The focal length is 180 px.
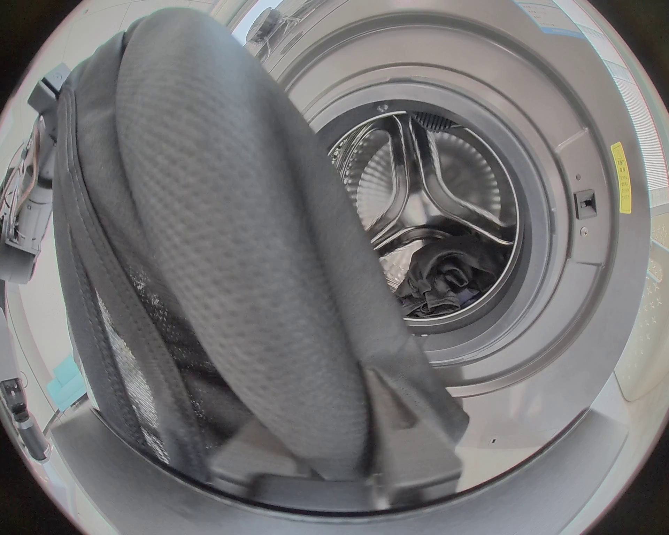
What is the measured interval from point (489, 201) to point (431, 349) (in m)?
0.34

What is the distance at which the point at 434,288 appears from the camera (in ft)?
0.87

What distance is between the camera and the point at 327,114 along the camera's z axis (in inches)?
5.64

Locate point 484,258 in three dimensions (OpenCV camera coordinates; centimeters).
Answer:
(20.7, -1.1, 20.7)

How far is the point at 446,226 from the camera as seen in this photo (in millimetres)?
367

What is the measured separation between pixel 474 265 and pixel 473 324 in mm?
83

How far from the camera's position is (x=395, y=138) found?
35.7 centimetres

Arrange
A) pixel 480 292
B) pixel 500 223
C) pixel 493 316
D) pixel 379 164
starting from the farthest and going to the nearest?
1. pixel 379 164
2. pixel 500 223
3. pixel 480 292
4. pixel 493 316

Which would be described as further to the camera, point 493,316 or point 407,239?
point 407,239

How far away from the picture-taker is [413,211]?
40.0 cm

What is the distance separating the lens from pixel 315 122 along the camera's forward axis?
0.15m

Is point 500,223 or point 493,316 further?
point 500,223

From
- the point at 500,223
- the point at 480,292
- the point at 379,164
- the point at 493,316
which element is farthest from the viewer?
the point at 379,164

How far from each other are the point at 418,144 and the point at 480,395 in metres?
0.47

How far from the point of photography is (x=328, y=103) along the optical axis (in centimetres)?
14.1

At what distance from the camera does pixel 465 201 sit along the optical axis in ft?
1.06

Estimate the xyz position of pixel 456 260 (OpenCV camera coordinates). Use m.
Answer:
(0.185, -0.010, 0.246)

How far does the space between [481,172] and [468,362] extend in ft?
1.22

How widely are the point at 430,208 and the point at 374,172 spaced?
16.4 centimetres

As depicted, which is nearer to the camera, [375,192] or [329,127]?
[329,127]

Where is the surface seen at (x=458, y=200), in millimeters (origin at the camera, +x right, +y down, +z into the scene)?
(261, -143, 326)

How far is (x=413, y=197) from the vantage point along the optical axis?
384 millimetres

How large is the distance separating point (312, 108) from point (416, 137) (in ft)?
0.96
